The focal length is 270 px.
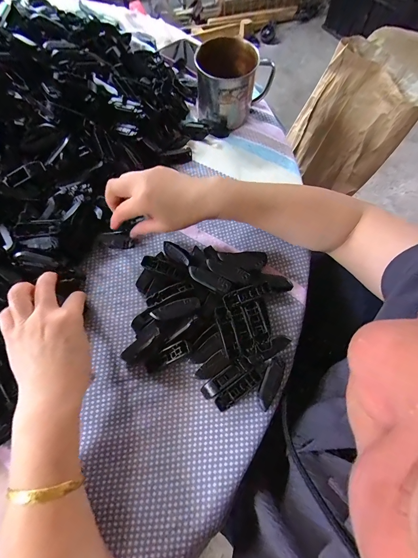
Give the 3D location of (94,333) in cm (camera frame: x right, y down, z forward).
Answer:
(-13.6, 6.4, 32.0)

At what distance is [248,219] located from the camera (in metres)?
0.329

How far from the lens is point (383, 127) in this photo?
790 mm

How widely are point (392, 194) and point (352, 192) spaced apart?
0.644m

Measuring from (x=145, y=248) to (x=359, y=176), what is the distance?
0.927m

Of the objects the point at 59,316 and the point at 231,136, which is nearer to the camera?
the point at 59,316

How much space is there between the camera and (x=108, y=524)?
0.811 feet

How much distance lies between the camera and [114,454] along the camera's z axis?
0.271m

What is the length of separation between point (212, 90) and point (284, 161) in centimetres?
15.2

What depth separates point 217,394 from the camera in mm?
284

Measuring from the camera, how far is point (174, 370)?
0.996ft

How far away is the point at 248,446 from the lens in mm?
276

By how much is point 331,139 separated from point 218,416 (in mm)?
960

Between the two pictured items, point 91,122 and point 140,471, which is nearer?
point 140,471

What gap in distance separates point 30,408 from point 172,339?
0.137 m

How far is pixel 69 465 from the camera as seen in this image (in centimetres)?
22.3

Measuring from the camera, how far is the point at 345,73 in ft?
2.514

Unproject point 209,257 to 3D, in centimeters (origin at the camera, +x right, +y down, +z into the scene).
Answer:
(0.0, -2.6, 32.6)

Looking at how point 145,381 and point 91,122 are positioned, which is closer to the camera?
point 145,381

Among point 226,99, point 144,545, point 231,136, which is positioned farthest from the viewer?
point 231,136

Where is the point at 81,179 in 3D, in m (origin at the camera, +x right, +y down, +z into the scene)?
(-0.163, -0.127, 0.346)

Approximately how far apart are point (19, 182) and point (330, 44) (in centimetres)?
245.4

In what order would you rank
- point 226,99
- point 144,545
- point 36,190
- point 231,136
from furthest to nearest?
point 231,136 > point 226,99 > point 36,190 > point 144,545
